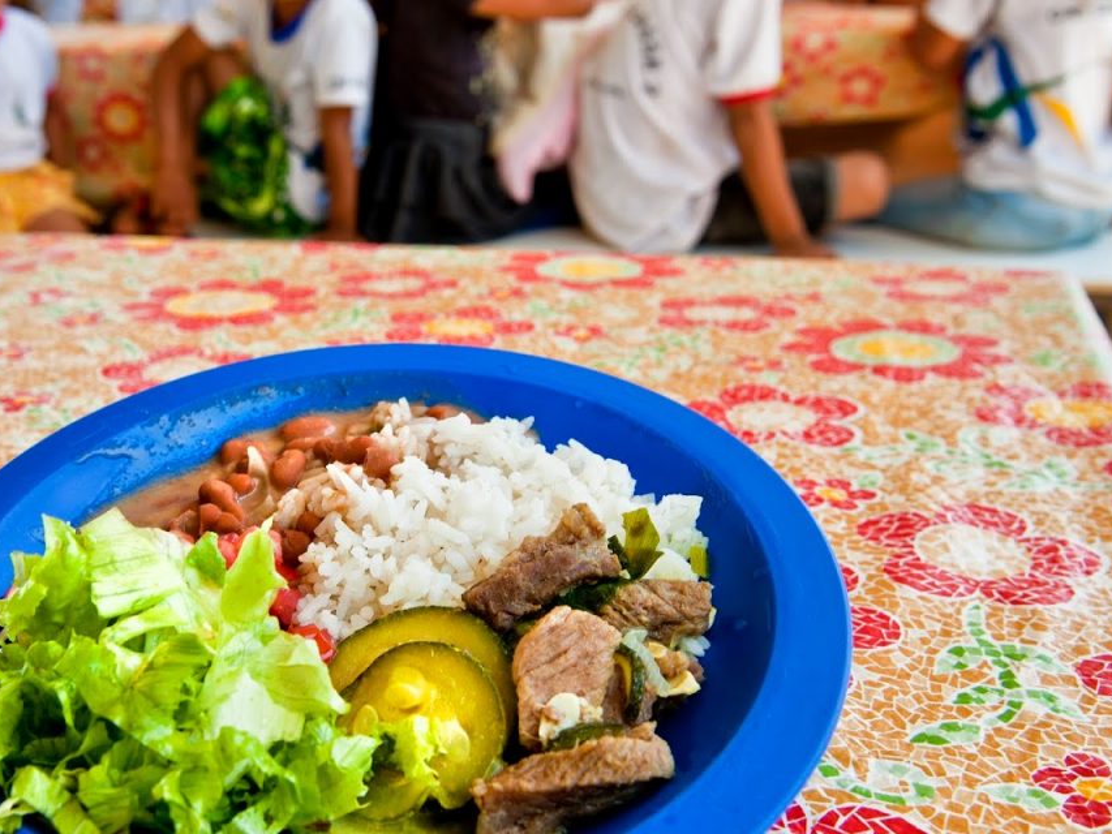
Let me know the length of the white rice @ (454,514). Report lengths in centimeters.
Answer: Around 12.0 centimeters.
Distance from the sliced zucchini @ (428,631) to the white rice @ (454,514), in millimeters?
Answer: Around 65 millimeters.
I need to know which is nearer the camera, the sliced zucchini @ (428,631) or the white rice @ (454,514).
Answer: The sliced zucchini.
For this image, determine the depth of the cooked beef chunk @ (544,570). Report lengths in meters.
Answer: Around 0.338 meters.
